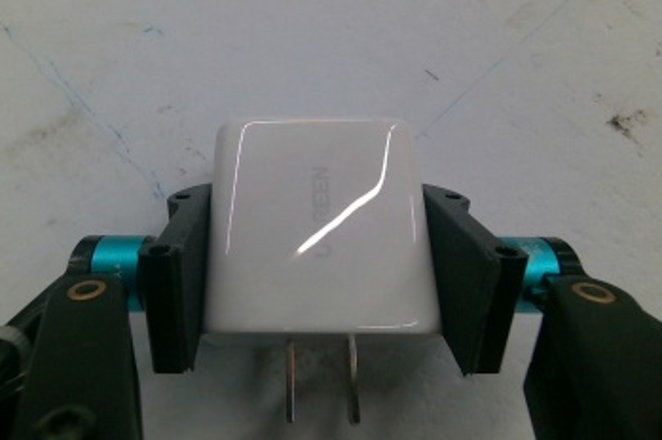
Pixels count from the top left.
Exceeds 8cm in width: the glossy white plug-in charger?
no

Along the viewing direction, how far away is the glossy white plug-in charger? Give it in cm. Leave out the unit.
7

